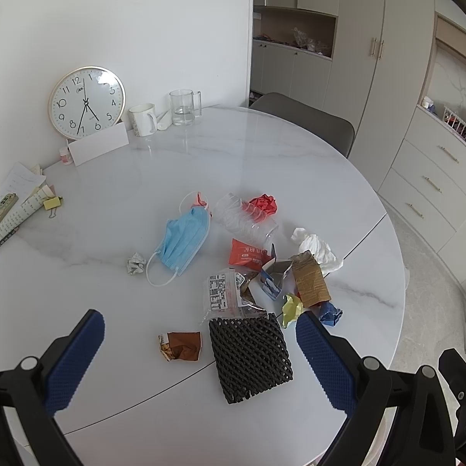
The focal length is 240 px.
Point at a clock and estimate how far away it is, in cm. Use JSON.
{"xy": [86, 102], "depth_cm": 57.9}
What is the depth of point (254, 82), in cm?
211.8
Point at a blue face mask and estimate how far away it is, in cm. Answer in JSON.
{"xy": [183, 240], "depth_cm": 41.9}
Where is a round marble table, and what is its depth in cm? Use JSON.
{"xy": [281, 154], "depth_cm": 64.4}
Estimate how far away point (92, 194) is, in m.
0.564
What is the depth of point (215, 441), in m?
0.262
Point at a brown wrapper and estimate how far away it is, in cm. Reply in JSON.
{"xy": [183, 345], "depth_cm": 33.3}
